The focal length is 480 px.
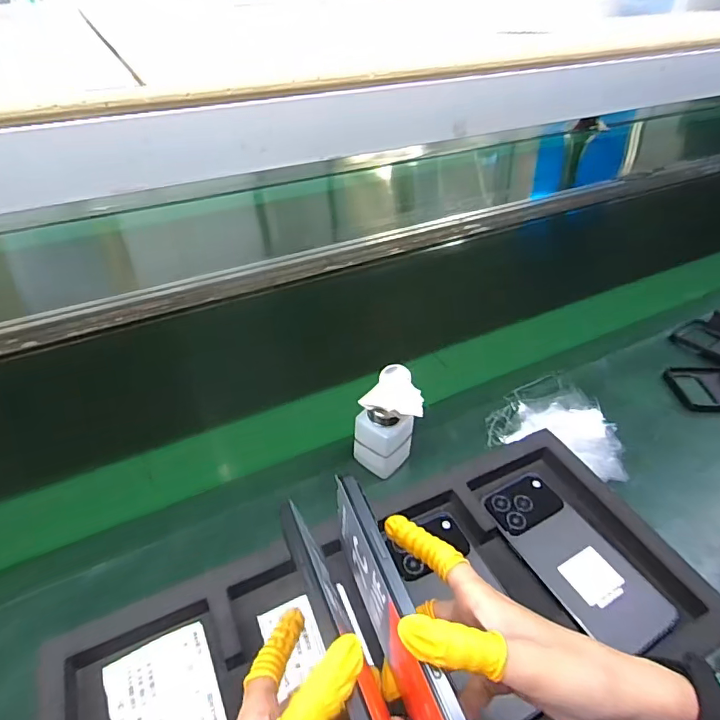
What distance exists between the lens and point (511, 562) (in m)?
0.420

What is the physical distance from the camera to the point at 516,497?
0.460 meters

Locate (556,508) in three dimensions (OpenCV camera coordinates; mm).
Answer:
(183, 138, 451)

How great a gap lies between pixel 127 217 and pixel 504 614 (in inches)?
98.66

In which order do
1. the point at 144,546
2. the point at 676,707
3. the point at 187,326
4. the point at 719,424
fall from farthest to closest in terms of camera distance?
1. the point at 187,326
2. the point at 719,424
3. the point at 144,546
4. the point at 676,707

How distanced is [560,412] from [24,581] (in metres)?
0.620

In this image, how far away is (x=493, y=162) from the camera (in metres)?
2.161

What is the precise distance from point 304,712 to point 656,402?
26.39 inches

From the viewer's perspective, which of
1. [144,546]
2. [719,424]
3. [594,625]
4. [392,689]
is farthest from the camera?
[719,424]

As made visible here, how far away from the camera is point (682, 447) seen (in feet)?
2.082

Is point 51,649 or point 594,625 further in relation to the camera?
point 594,625

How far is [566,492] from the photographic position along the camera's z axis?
0.476 metres

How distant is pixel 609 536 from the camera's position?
442 mm

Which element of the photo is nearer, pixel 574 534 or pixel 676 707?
pixel 676 707

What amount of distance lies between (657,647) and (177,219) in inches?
98.68

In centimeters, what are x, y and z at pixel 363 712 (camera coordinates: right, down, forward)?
(0.1, 15.1, 20.8)

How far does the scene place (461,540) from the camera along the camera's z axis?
0.431 m

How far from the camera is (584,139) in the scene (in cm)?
178.0

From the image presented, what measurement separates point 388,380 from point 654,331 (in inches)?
20.76

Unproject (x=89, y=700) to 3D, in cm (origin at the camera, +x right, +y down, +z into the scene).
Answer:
(-19.1, 24.1, 34.3)

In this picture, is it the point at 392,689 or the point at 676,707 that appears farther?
the point at 392,689

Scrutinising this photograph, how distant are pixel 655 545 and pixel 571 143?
5.587 ft

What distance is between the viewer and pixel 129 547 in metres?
0.512
